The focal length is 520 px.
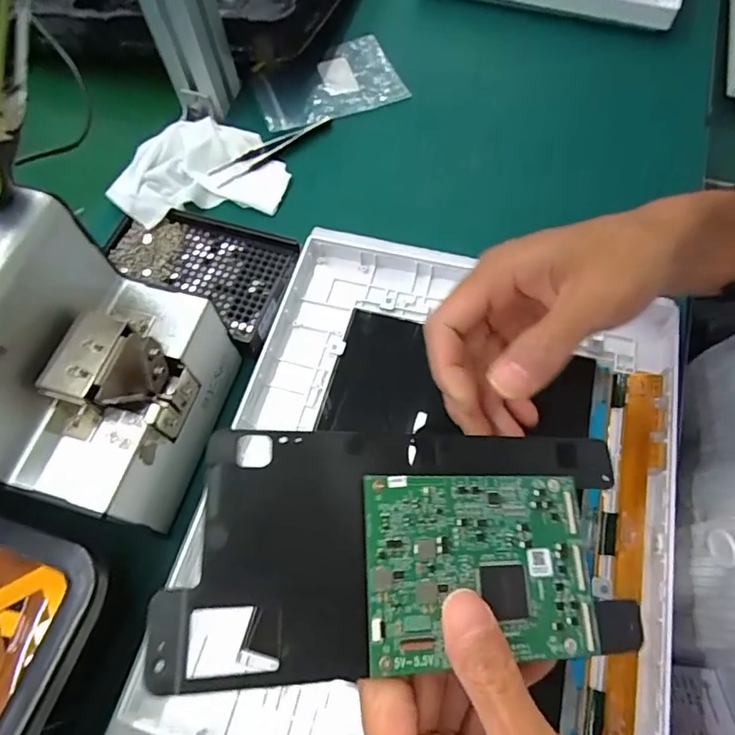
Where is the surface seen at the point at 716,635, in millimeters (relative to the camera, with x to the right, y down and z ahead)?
(182, 140, 271)

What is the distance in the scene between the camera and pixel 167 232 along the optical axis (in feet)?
1.280

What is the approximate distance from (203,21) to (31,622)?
0.427m

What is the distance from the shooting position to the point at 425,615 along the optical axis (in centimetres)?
19.4

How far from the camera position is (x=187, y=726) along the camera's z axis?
0.259m

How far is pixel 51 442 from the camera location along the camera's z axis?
0.255m

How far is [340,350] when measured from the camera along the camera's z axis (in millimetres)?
347

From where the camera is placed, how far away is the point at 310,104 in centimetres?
46.5

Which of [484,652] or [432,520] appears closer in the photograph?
[484,652]

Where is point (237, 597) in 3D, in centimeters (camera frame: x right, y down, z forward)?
(-4.6, 8.2, 18.5)

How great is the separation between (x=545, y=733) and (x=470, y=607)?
0.042m

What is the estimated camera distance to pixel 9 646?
0.925 ft

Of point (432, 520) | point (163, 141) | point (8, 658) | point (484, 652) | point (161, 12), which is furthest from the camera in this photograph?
point (163, 141)

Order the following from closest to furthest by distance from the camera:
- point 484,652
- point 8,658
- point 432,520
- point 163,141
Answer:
1. point 484,652
2. point 432,520
3. point 8,658
4. point 163,141

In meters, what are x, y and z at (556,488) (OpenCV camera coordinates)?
(0.082, 0.052, 0.225)

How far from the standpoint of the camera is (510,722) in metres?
0.166

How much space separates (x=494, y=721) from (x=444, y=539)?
6.0 centimetres

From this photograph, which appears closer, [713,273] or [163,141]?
[713,273]

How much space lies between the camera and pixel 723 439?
309mm

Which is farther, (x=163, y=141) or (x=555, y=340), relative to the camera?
(x=163, y=141)

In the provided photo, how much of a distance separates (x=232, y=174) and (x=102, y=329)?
0.223 m

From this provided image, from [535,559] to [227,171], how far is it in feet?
1.215

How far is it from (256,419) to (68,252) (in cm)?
13.8
